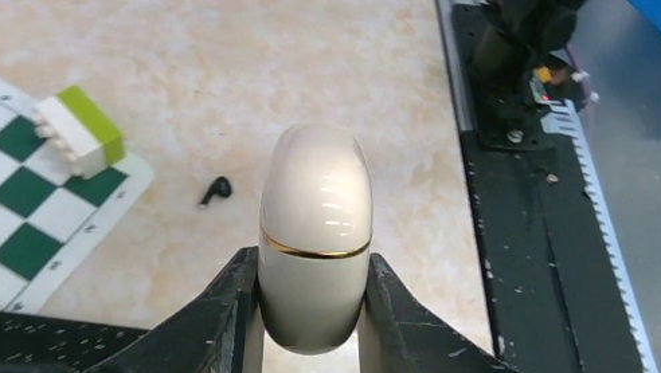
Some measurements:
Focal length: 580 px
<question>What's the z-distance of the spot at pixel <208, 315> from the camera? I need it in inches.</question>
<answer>3.9in.</answer>
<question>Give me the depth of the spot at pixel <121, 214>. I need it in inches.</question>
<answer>17.5in.</answer>
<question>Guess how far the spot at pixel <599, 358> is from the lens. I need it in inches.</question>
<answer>18.0in.</answer>
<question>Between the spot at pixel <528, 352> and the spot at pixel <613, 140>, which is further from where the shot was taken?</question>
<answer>The spot at pixel <613, 140>.</answer>
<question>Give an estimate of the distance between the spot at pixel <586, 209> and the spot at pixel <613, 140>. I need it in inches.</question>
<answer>4.2in.</answer>
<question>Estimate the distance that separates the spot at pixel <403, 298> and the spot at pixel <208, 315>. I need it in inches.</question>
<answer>1.5in.</answer>
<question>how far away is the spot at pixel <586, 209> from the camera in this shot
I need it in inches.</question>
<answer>21.1in.</answer>
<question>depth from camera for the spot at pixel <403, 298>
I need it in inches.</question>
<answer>4.4in.</answer>
